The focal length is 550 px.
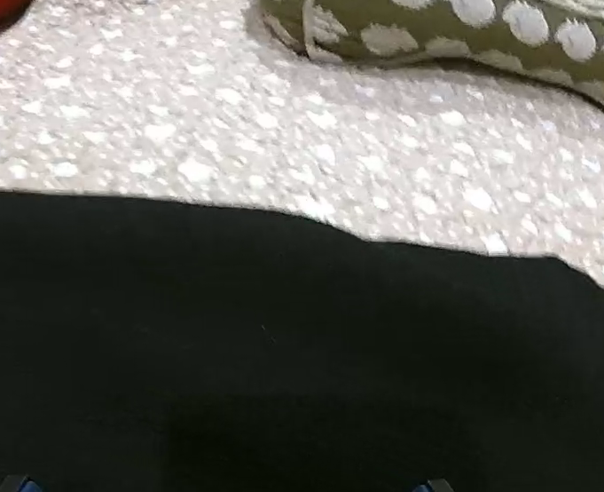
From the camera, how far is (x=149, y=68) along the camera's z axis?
13.79 inches

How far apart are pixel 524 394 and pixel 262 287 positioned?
8.8cm

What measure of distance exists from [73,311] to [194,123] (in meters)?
0.168

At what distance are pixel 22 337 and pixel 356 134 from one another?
0.223 metres

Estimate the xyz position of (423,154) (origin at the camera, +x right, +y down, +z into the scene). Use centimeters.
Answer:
(7.0, -5.3, 30.8)

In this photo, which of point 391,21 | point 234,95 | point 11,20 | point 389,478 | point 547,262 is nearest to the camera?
point 389,478

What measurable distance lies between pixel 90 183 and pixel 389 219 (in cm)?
13.8

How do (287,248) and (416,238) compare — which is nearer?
(287,248)

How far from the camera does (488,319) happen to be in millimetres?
167

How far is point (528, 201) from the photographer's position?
0.965 ft

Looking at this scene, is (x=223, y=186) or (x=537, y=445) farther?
(x=223, y=186)

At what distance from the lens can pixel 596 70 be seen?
0.403 m

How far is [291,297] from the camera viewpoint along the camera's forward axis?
163 mm

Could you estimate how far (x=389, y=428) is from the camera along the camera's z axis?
0.139 m

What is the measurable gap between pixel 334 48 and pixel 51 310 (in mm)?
306

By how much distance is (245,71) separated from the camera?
362 mm

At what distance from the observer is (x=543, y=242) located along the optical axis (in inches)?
10.50

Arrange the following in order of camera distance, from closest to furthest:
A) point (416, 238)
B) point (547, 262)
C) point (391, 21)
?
point (547, 262) < point (416, 238) < point (391, 21)

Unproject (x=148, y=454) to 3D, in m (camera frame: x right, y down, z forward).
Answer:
(-0.038, 0.051, 0.126)

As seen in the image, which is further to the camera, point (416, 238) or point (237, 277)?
point (416, 238)

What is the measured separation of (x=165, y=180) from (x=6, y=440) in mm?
150

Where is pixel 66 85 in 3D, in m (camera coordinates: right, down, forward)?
(-0.144, -0.107, 0.316)

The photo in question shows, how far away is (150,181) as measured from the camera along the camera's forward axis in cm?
24.5
